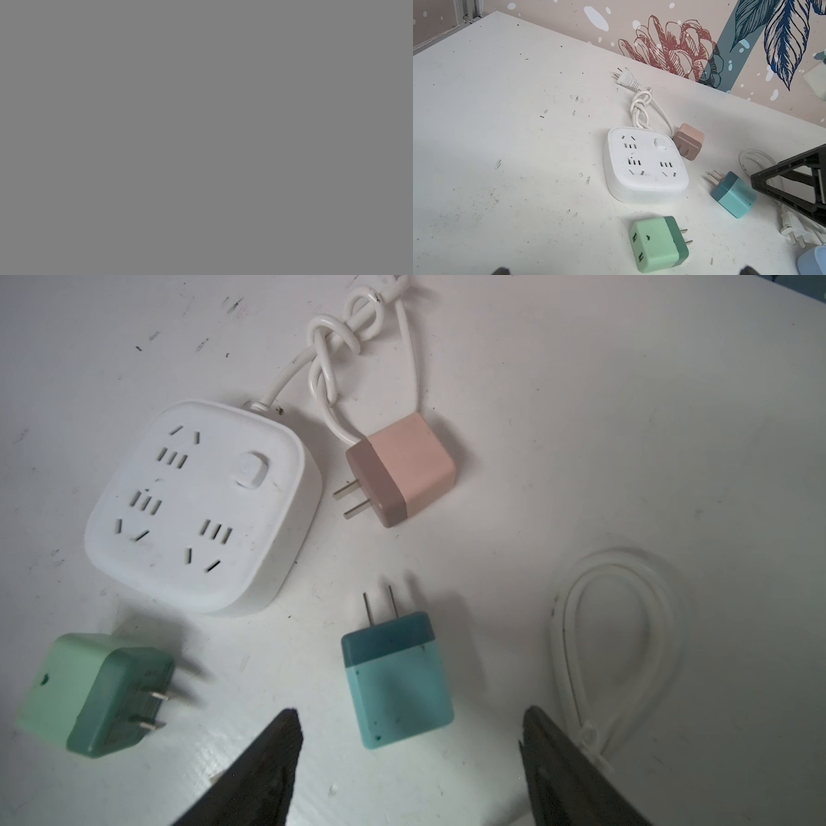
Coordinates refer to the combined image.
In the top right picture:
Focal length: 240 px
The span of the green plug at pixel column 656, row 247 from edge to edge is 5 centimeters.
